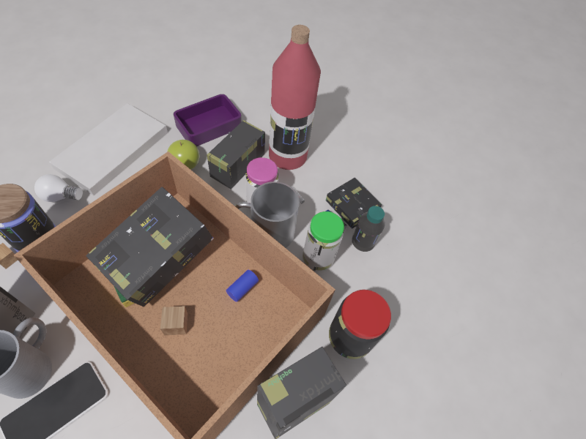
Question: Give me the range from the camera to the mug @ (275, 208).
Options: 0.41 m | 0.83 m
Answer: 0.83 m

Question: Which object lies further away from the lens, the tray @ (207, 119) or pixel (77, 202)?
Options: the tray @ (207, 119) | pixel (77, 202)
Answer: the tray @ (207, 119)

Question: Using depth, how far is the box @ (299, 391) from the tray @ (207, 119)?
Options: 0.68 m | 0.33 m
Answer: 0.68 m

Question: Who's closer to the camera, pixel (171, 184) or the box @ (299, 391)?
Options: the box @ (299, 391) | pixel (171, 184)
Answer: the box @ (299, 391)

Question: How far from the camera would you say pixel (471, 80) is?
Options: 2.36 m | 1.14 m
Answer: 1.14 m

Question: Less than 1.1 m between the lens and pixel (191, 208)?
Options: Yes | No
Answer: Yes

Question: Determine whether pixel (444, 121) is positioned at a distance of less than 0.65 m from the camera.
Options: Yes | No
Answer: No

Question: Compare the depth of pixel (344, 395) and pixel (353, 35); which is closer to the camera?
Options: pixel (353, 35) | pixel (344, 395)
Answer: pixel (344, 395)

